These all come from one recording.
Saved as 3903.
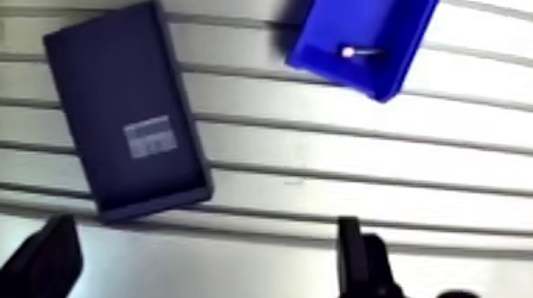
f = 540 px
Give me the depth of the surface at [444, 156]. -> Approximately 55.8 cm.
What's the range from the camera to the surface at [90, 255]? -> Approximately 58.5 cm.
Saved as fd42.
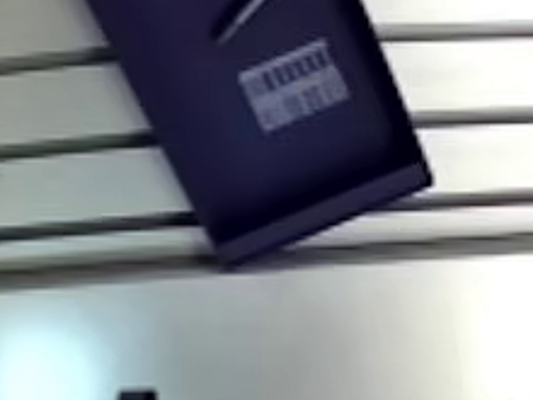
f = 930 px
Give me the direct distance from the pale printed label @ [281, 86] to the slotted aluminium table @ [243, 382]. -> Approximately 18.2 cm.
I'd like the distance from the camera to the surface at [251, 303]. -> Approximately 53.9 cm.
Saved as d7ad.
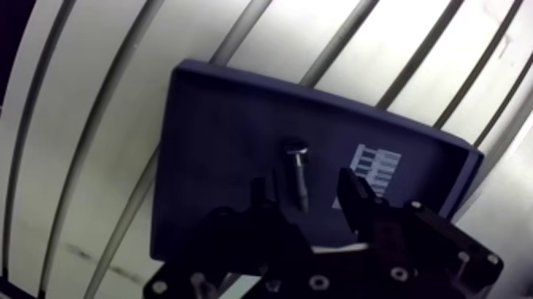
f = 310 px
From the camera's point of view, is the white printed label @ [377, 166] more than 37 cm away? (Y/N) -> N.
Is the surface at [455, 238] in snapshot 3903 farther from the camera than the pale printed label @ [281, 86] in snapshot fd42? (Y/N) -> Y.
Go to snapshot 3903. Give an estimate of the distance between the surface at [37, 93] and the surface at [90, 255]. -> Approximately 19.1 cm.
